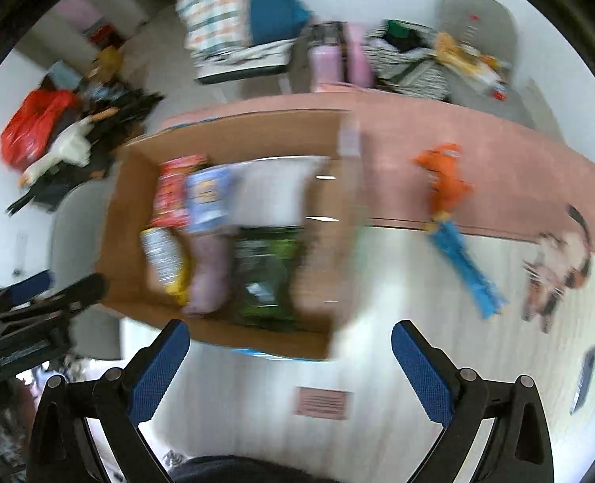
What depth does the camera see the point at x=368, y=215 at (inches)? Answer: Around 12 inches.
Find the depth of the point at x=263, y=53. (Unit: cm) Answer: Around 74 centimeters.
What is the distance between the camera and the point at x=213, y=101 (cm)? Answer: Around 126 centimeters.
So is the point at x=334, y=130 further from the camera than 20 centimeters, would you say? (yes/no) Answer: Yes.
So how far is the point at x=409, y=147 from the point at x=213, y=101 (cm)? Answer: Around 138 centimeters.
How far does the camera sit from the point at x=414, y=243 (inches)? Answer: Around 11 inches.
